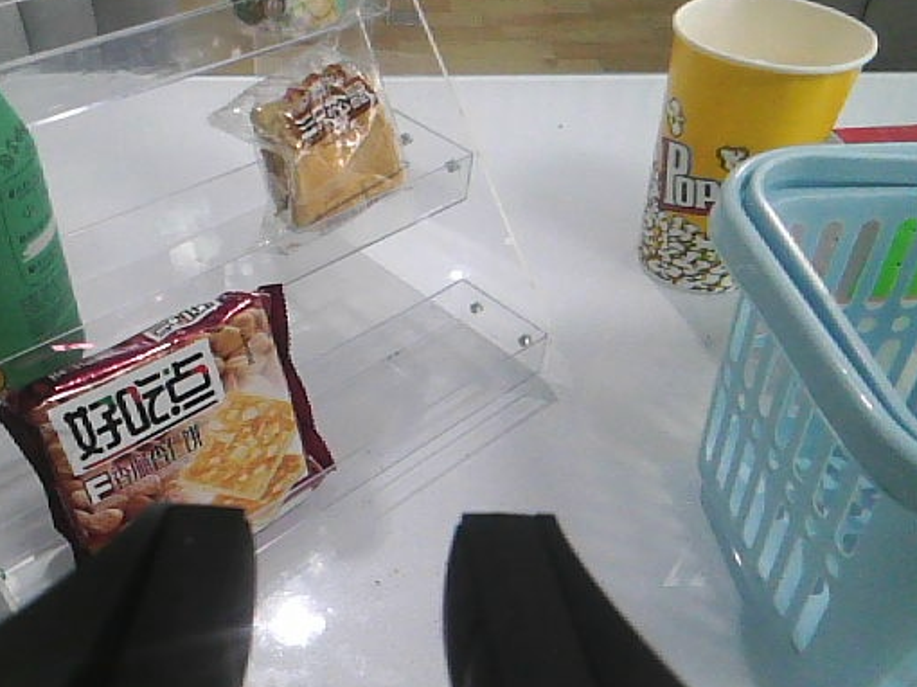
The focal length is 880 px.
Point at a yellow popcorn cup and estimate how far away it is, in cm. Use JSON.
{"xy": [765, 67], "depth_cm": 51.1}
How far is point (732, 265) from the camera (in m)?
0.377
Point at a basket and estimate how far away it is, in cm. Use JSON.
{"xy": [793, 526], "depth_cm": 39.2}
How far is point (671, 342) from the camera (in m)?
0.601
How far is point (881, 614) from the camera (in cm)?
34.4
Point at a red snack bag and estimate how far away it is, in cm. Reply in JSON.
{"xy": [189, 412], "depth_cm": 41.7}
